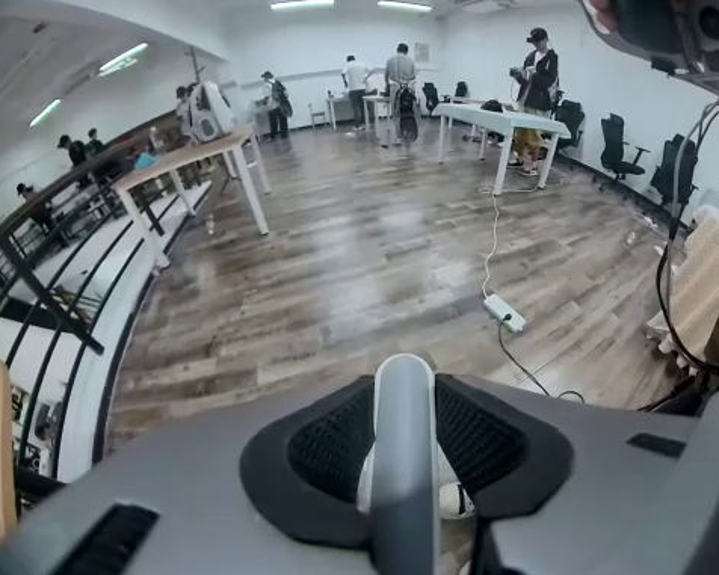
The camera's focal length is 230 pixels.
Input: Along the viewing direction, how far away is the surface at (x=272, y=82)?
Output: 3747 millimeters
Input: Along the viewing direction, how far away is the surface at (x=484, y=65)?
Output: 3057 millimeters
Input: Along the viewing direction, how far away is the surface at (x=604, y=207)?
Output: 1520 millimeters
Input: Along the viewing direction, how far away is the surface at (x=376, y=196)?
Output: 1944 millimeters
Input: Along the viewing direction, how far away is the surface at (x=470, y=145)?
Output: 3048 millimeters
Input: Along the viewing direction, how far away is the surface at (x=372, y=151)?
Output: 3004 millimeters
